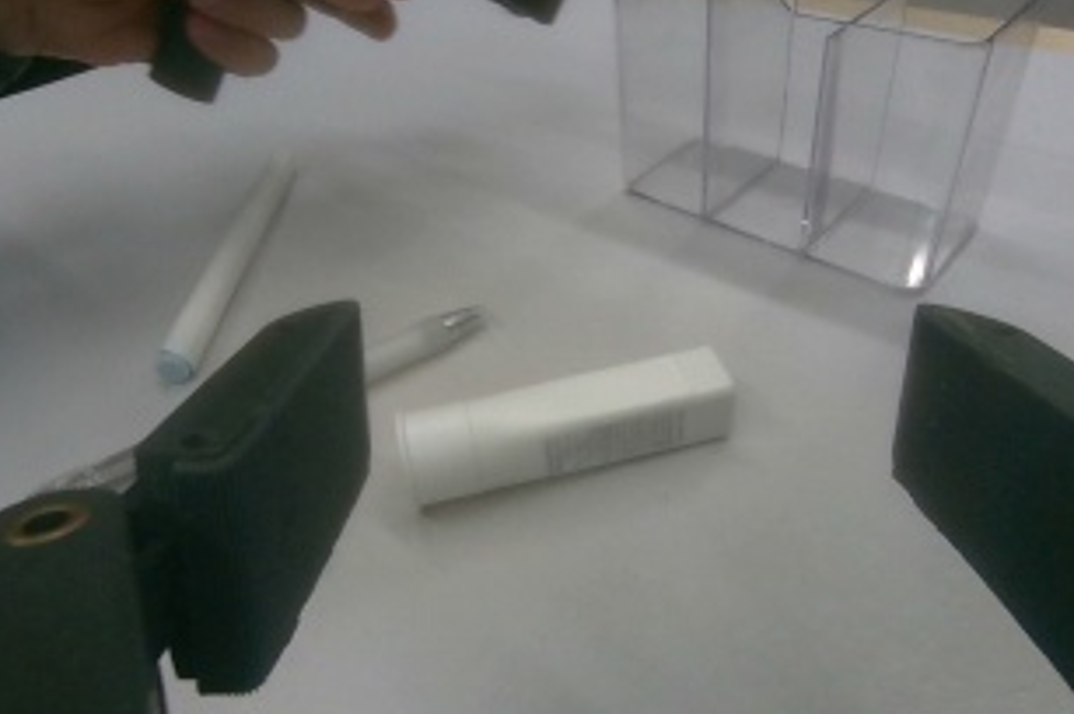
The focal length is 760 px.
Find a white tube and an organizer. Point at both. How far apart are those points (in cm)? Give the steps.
White tube: pixel (603, 418), depth: about 19.6 cm
Organizer: pixel (823, 26), depth: about 22.3 cm
Gap in the image plane: about 12.9 cm
Depth gap = 22.3 - 19.6 = 2.7 cm
Distance = sqrt(gap in the image plane^2 + depth gap^2) = sqrt(12.9^2 + 2.7^2) = 13.2 cm
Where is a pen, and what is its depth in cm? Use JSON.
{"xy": [442, 330], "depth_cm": 25.5}
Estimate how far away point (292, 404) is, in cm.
7.5
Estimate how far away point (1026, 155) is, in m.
0.320
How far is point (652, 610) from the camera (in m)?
0.175
